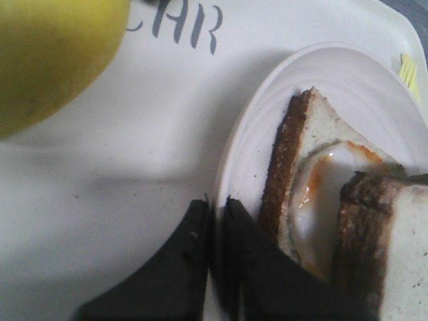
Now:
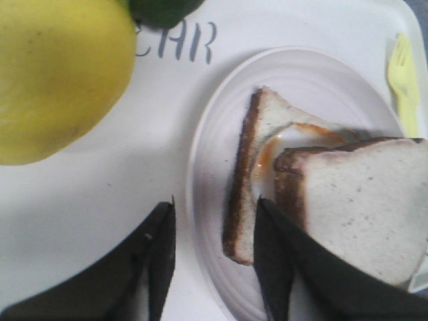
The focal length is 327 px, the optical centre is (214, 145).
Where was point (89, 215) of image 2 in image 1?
[41, 239]
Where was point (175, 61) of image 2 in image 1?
[173, 44]
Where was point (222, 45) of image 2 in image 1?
[228, 35]
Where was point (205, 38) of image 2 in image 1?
[209, 23]
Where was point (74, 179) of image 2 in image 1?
[23, 185]
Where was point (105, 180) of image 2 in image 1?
[70, 189]
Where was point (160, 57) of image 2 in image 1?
[155, 36]
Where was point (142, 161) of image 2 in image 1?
[124, 167]
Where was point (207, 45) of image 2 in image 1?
[211, 32]
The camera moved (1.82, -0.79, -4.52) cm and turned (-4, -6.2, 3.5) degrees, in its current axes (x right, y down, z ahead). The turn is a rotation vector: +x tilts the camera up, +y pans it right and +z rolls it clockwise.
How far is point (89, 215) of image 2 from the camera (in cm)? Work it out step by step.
Match in image 1: (41, 239)
Lens distortion: small
Without the rotation = (41, 239) rotated by (4, 6.2, -3.5) degrees = (91, 220)
Parallax in y = 220 - 215 = 5 px, too small to triangulate
Depth by eye ≈ 16.8 cm
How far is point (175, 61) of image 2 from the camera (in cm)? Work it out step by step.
Match in image 1: (173, 44)
Lens distortion: small
Without the rotation = (173, 44) rotated by (4, 6.2, -3.5) degrees = (201, 21)
Parallax in y = 21 - 61 = -40 px
Pixels from centre = 21 - 145 = -124 px
Depth = (focal length × move down - pixels from centre × move ahead) / parallax = (327 × (-0.79) - (-124) × (-4.52)) / (-40) = (-258.33 - 560.48) / (-40) = -818.81 / (-40) = 20.5 cm
